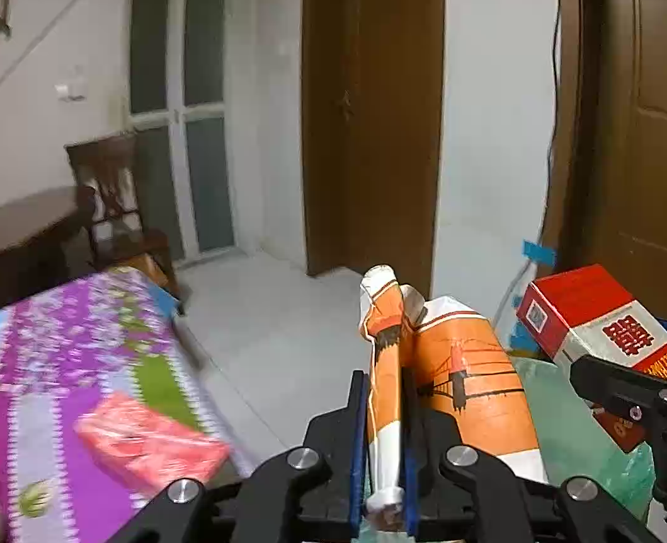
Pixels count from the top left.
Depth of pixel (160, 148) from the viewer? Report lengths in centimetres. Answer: 211 cm
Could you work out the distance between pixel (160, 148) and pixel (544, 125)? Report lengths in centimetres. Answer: 205 cm
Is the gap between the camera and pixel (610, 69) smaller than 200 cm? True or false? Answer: true
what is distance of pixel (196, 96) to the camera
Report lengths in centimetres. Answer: 212 cm
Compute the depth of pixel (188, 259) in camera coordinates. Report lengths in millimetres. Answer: 2462 mm
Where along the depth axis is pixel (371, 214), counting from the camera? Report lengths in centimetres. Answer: 204 cm
